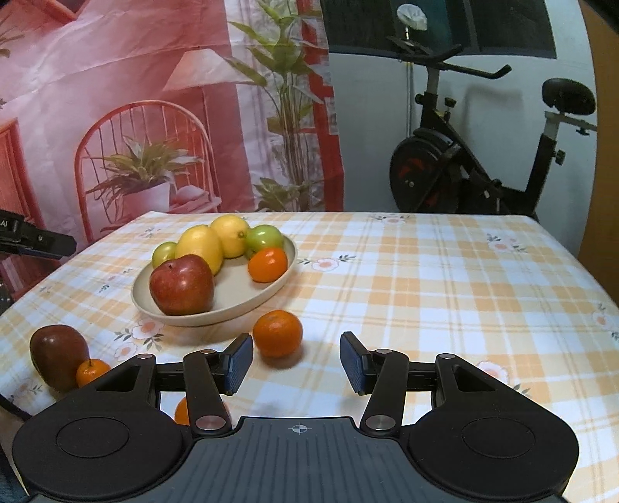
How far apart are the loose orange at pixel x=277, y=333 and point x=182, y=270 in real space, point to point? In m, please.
About 0.103 metres
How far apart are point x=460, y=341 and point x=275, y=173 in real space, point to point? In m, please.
About 0.846 metres
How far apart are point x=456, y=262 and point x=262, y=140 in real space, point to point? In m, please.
About 0.750 metres
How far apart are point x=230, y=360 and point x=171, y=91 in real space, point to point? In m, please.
About 0.812 metres
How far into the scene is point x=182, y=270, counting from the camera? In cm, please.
About 23.7 centimetres
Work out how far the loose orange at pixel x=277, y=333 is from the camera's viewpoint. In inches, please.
About 8.0 inches
